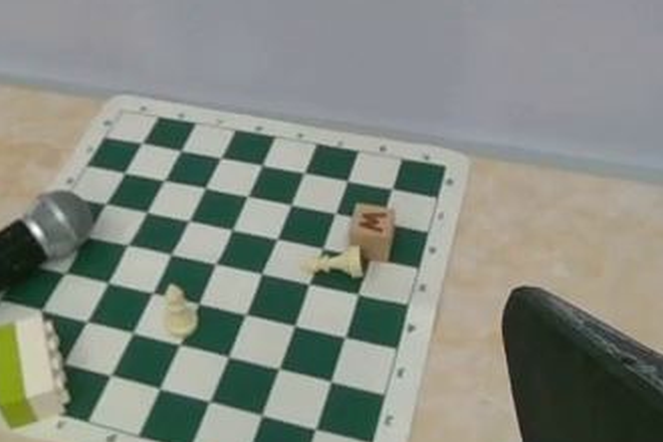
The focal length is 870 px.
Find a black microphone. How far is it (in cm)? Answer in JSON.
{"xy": [45, 236], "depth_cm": 65.1}
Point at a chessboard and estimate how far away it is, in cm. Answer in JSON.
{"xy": [264, 406], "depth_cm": 58.4}
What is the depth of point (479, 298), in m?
0.634
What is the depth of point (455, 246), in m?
0.668
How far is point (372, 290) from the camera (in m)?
0.644
